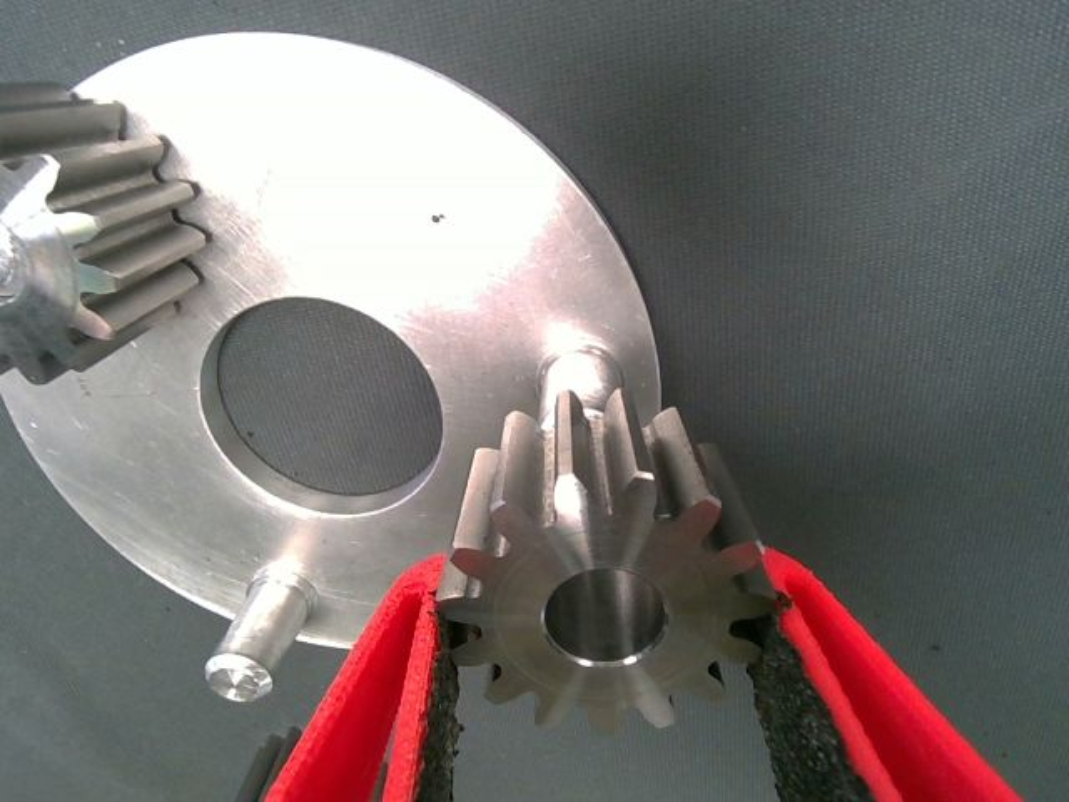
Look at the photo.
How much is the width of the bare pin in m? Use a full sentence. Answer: The estimated width of the bare pin is 0.013 metres.
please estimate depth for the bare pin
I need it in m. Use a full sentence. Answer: In camera coordinates, the bare pin has a depth of 0.138 metres.
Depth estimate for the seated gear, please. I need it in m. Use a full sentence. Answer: The seated gear lies at roughly 0.085 metres from the camera.
